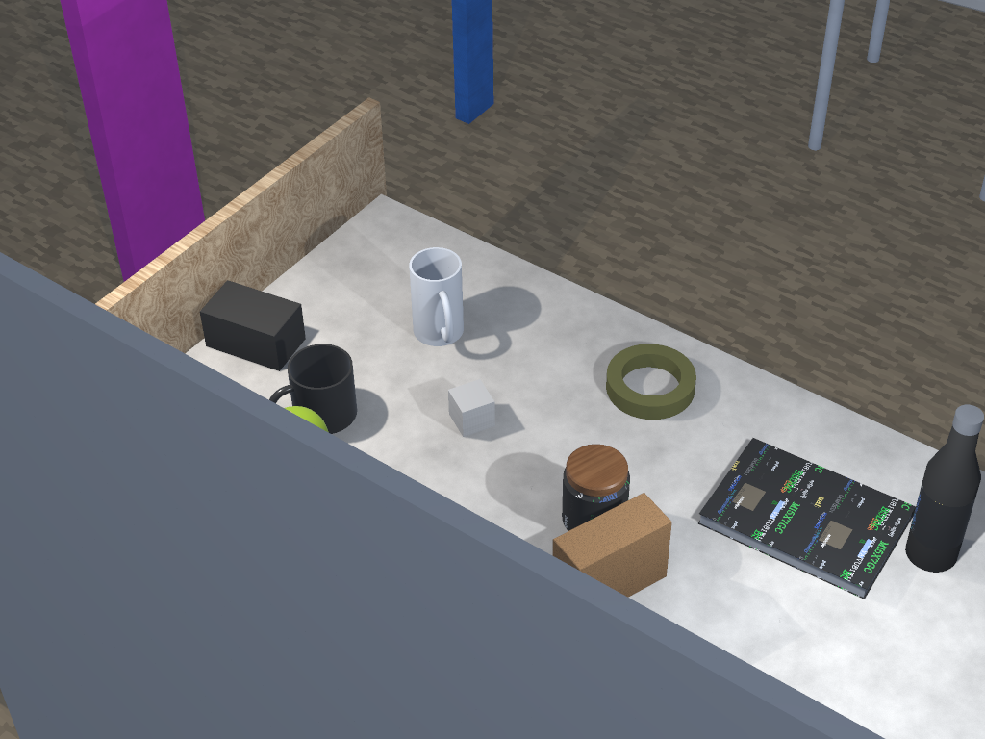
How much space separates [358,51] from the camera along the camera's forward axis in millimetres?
3830

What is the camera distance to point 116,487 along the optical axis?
153.8cm

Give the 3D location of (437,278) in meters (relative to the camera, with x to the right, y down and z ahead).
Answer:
(-0.073, -0.121, 2.162)

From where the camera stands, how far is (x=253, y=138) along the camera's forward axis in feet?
11.78

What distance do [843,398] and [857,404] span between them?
2.8 centimetres

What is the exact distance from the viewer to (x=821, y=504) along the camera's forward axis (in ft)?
6.33

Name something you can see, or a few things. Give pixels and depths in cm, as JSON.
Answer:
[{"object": "mug", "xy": [318, 374], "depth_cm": 208.1}, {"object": "jar", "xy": [593, 483], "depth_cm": 185.5}]

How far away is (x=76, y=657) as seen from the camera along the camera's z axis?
6.207 feet

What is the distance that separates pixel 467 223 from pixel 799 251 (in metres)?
0.68

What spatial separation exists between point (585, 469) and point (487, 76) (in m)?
1.89

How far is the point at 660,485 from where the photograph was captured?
198.0cm

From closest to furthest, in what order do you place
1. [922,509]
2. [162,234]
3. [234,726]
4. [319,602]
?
[319,602]
[234,726]
[922,509]
[162,234]

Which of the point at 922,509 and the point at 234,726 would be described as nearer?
the point at 234,726

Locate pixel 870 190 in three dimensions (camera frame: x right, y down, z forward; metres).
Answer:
(0.796, -0.378, 3.435)

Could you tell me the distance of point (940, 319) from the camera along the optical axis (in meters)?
3.15

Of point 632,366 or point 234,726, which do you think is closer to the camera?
point 234,726

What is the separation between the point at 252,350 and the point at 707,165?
1632mm

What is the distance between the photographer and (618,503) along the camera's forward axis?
73.86 inches
